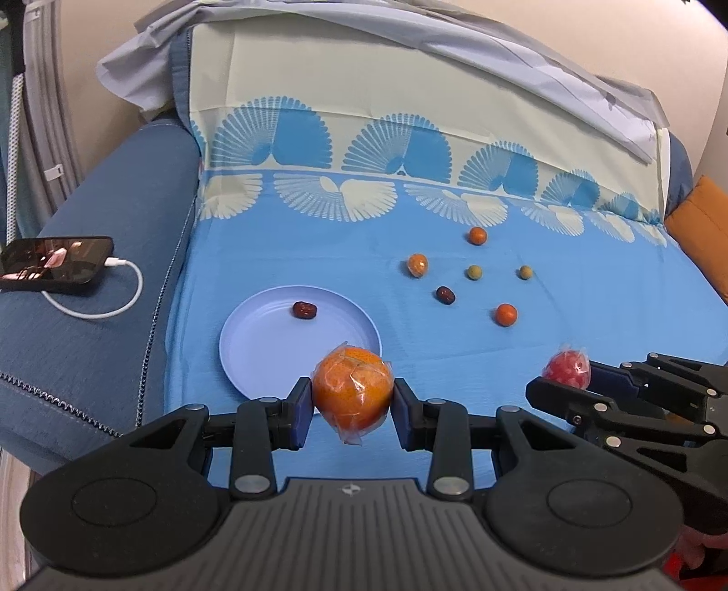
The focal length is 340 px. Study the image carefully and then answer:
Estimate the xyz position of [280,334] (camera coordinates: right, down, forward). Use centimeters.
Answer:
(-9.8, 4.2, 44.1)

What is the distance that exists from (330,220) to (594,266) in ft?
2.14

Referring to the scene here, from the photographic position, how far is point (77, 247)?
0.874 ft

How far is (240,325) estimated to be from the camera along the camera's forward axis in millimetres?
429

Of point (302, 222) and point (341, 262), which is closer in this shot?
point (341, 262)

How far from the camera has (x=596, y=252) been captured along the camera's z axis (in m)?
0.73

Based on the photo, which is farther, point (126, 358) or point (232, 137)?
point (232, 137)

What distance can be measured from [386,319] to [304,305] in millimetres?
122

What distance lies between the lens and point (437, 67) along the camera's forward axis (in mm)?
628

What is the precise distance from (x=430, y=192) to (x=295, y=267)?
0.42 meters

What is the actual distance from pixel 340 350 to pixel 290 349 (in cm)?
29.5

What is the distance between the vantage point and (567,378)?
0.16 metres

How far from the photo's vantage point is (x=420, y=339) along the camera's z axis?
18.71 inches

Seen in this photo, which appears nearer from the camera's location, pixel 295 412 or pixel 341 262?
pixel 295 412

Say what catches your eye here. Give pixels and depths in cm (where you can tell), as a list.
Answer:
- orange cushion (701,227)
- lilac plate (255,355): 40.9 cm
- phone (55,264)
- dark date (445,294): 52.9 cm
- white charging cable (115,262)
- blue sheet (319,255): 58.0 cm

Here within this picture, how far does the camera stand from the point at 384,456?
34.8 centimetres

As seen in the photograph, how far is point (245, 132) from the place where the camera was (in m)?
0.62

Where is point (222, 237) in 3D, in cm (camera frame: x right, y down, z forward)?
(-23.8, -11.9, 57.3)
